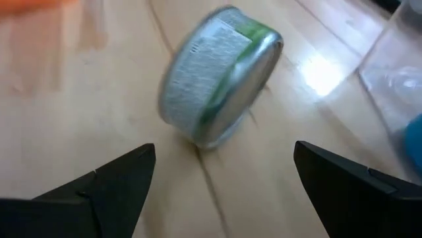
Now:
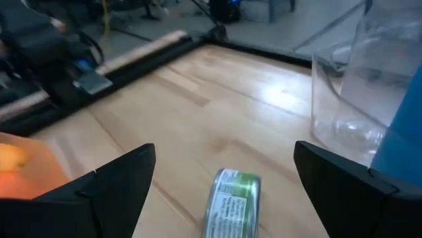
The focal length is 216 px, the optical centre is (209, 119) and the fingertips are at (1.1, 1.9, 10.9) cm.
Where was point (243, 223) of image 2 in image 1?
[230, 64]
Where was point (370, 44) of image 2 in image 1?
out of view
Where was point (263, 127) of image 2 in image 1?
[309, 44]
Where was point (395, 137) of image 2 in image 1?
out of view
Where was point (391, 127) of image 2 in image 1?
out of view
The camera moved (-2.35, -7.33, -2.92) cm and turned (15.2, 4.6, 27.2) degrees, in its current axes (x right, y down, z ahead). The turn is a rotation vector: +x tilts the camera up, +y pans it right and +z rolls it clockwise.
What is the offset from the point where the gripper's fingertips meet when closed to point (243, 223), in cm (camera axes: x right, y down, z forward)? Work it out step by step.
In image 1: (230, 64)
Lens distortion: small
Without the rotation = (230, 64) rotated by (-15.2, -4.6, -27.2) degrees = (199, 121)
Disparity in y = 121 - 223 = -102 px
Pixels from centre = 121 - 119 = 2 px
Depth = (focal length * move down - pixels from centre * move ahead) / disparity = (216 * (-7.33) - 2 * (-2.92)) / (-102) = (-1583.28 - (-5.84)) / (-102) = -1577.44 / (-102) = 15.5 cm
Right of the camera = (x - centre x) * depth / focal length = (243 - 209) * 15.5 / 216 = 2.4 cm
Down from the camera = (y - centre y) * depth / focal length = (223 - 119) * 15.5 / 216 = 7.5 cm
From the fingertips = (right, down, depth) - fingertips = (2.4, 7.5, 15.5) - (1.1, 1.9, 10.9) = (1.3, 5.6, 4.6) cm
Would the fingertips close on that exact spot? no
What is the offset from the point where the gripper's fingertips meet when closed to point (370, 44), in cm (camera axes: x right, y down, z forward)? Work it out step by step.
In image 1: out of view, so can't triangulate
Depth by eye ~ 19.6 cm
Right of the camera ~ 14.8 cm
Down from the camera ~ -6.9 cm
From the fingertips = (right, down, depth) - fingertips = (14.8, -6.9, 19.6) - (1.1, 1.9, 10.9) = (13.7, -8.8, 8.7) cm
Would the fingertips close on that exact spot? no
